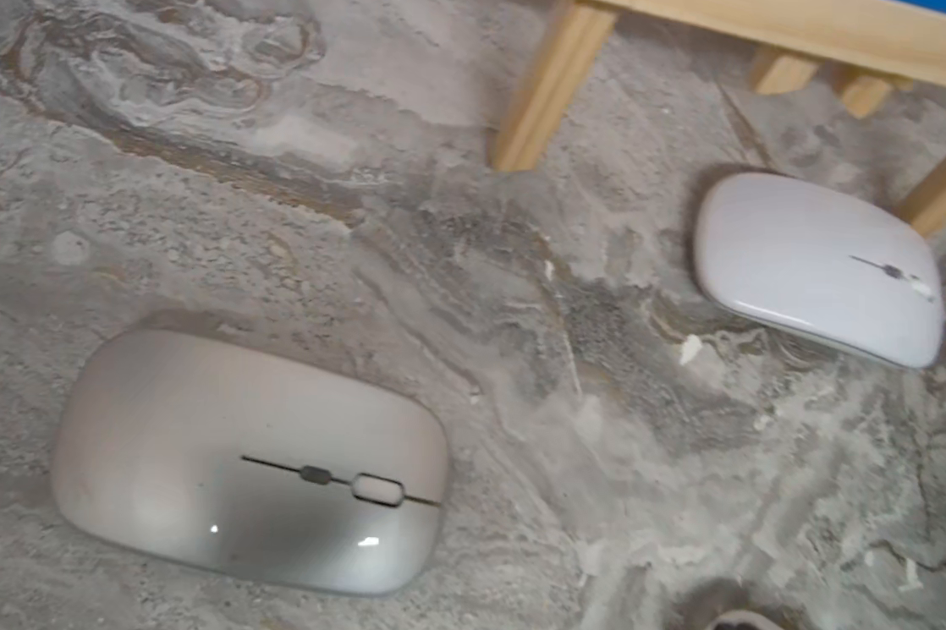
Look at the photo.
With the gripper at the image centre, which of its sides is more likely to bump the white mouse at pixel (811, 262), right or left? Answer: right
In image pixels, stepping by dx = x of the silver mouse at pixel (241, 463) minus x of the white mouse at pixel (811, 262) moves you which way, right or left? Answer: left
